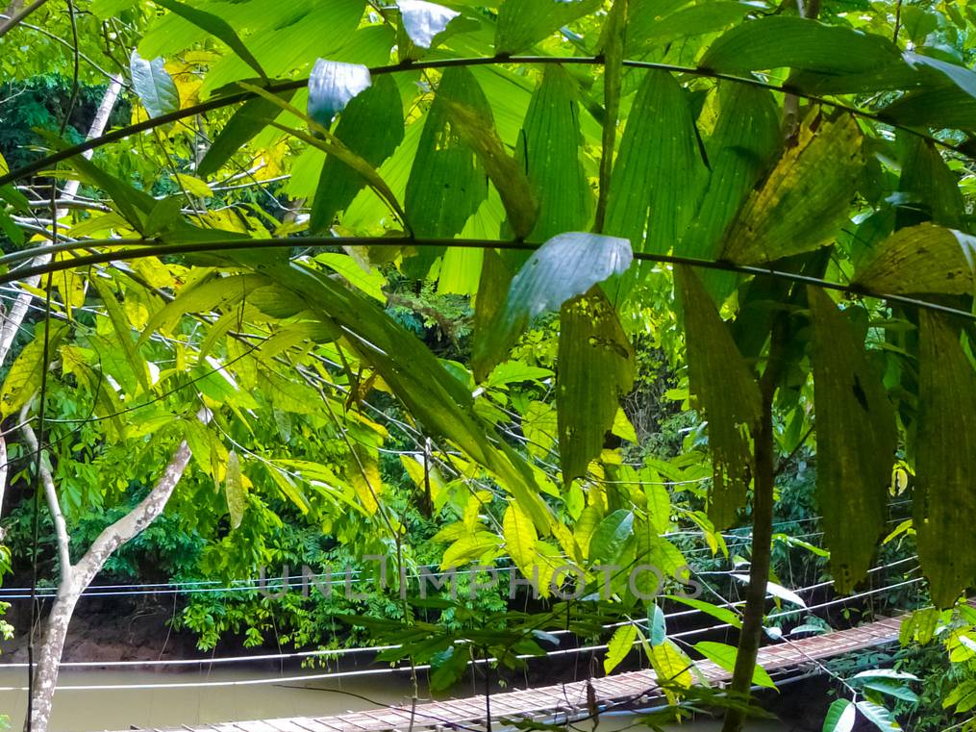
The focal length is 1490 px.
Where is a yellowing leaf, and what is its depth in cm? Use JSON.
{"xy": [800, 196], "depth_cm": 152.1}
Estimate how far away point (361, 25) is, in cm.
194.9
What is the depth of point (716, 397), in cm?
157.2
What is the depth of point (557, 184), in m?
1.836
